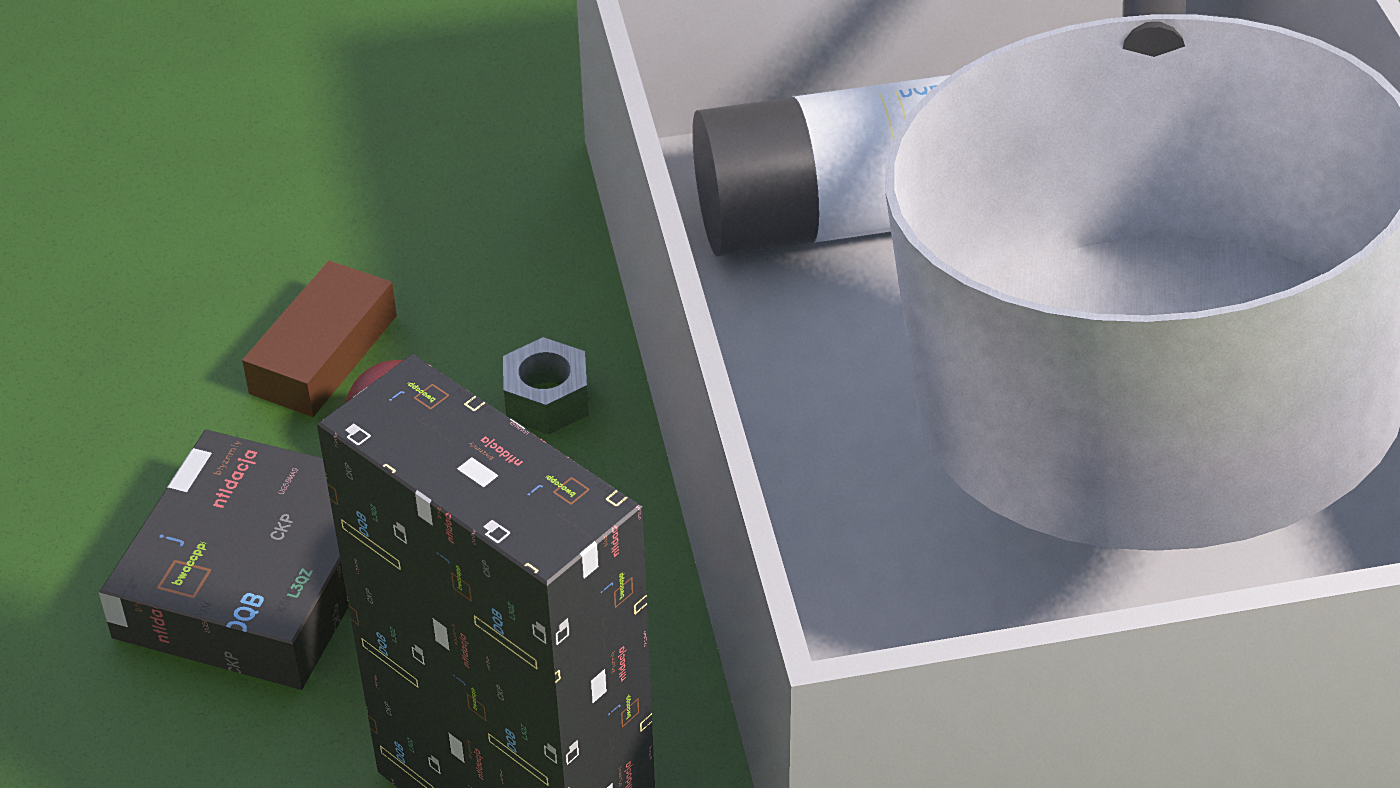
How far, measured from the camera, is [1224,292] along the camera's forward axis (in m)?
0.902

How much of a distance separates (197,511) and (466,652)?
0.640ft

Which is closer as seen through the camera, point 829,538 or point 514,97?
point 829,538

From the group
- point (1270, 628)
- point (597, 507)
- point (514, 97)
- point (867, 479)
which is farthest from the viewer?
point (514, 97)

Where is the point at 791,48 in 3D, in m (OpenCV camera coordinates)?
(0.039, -0.147, 1.088)

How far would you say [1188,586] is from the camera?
36.52 inches

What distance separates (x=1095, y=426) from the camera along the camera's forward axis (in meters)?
0.784

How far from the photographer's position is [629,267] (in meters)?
1.012

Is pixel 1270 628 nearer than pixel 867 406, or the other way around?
pixel 1270 628

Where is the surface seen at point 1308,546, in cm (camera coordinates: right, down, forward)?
(22.4, 5.6, 94.0)

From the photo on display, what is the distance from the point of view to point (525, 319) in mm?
1034

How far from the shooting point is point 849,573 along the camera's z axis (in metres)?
0.934

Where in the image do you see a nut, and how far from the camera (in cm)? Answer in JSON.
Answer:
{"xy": [545, 369], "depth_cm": 100.4}

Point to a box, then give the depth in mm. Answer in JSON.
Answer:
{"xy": [487, 594], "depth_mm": 738}

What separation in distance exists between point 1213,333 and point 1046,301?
16.1 centimetres

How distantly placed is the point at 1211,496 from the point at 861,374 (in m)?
0.233

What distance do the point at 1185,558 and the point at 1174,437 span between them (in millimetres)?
167

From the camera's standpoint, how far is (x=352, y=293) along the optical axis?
101.9 cm

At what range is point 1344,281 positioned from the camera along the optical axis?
2.492ft
